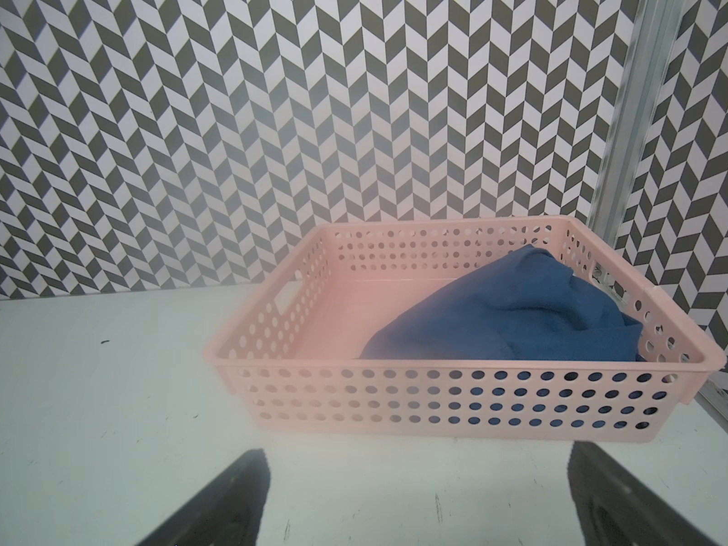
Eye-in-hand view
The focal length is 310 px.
Prompt: In three-dimensional space, how far apart are the surface at <102, 126> and the surface at <477, 368>, in centimeters? Number only.
Response: 51.1

Prompt: Tell me the distance between the camera and the surface at <561, 506>. Report lengths in centimeters. Number only.
Response: 18.4

Prompt: Distance of the surface at <477, 368> from the lens, in centimeters? Number only.
Response: 18.6

